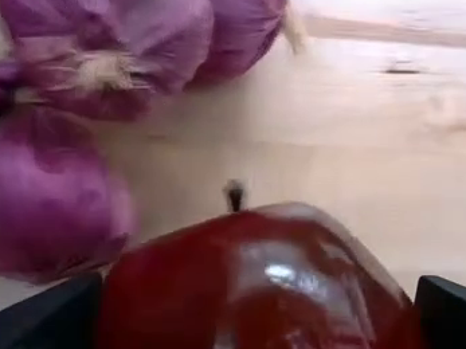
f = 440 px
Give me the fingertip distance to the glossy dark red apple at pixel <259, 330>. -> 32 millimetres
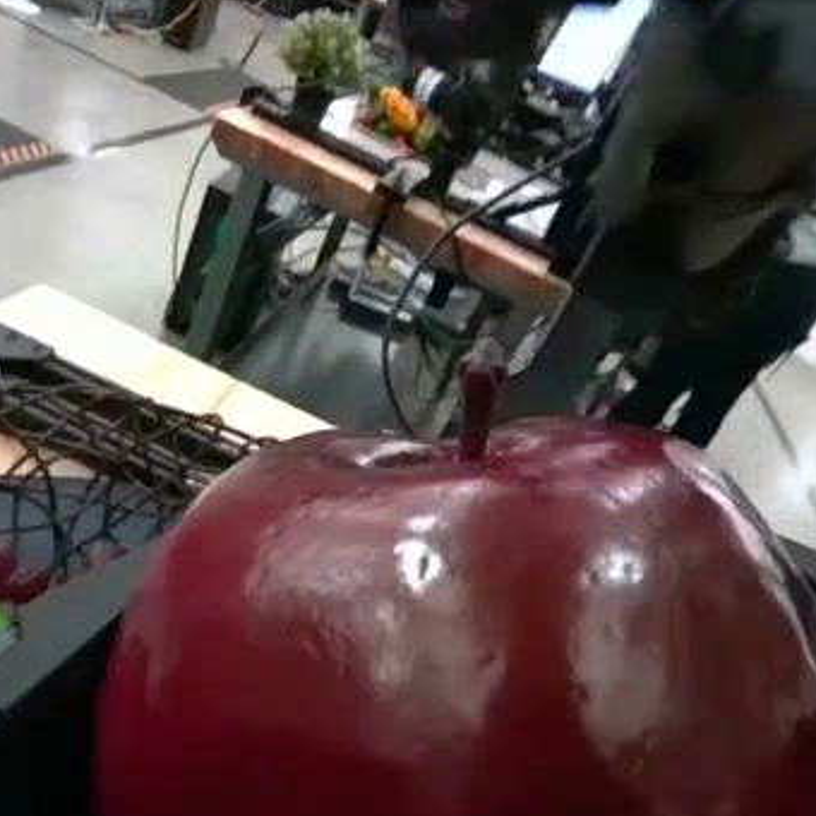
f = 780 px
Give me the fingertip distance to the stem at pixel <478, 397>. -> 35 millimetres
